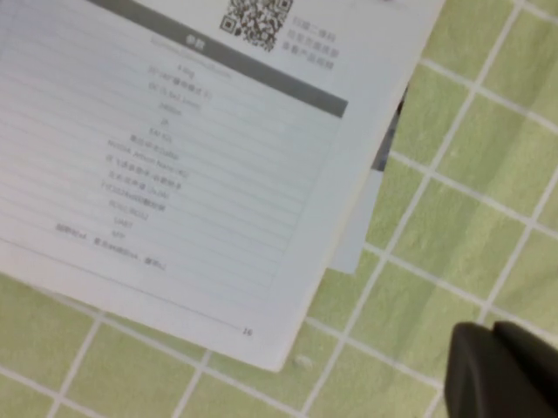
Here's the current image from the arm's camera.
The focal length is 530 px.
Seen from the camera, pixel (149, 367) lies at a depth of 224 mm.
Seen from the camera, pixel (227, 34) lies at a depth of 212 mm.
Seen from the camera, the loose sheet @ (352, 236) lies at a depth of 224 mm.
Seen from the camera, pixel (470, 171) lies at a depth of 227 mm.
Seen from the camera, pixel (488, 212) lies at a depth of 227 mm.
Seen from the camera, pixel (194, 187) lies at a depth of 214 mm.
